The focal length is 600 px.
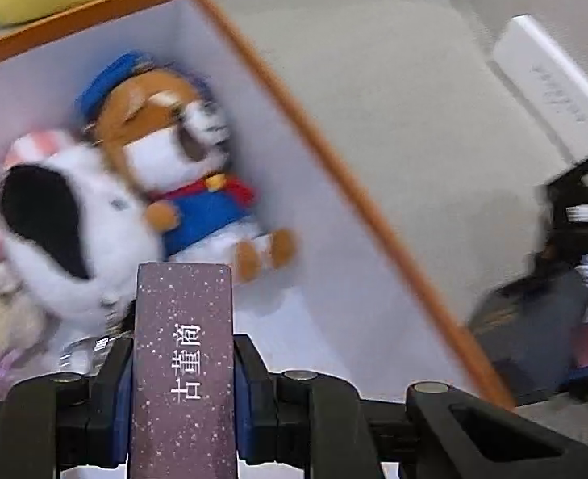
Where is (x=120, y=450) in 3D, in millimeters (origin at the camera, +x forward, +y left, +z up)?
(96, 29, -37)

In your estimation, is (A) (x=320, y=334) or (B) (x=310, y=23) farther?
(B) (x=310, y=23)

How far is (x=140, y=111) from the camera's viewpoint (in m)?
0.25

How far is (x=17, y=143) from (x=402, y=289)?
0.19 meters

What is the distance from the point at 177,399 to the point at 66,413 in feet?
0.09

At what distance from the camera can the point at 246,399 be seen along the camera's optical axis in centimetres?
10.9

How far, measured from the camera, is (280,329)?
312 millimetres

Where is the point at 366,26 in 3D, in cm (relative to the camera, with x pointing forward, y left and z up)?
(47.1, -6.4, 17.3)

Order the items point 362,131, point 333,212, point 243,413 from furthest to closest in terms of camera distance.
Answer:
point 362,131 > point 333,212 > point 243,413

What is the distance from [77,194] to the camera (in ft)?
0.75

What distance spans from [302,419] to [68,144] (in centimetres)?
21.8

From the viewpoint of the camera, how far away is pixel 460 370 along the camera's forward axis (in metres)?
0.21

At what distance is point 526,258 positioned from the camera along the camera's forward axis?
391 mm

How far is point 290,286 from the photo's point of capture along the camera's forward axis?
1.014 ft

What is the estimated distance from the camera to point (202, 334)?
127 mm

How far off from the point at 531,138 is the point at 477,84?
6.3cm

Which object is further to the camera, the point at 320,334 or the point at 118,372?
the point at 320,334

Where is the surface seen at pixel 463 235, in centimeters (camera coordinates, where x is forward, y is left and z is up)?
(38.6, -11.3, 0.2)

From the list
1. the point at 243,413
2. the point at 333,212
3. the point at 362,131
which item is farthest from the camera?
the point at 362,131

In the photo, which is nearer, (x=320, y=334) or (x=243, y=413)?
(x=243, y=413)

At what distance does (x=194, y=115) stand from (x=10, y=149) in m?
0.10

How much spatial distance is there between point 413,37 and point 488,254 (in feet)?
0.67

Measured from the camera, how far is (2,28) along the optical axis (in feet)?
1.30
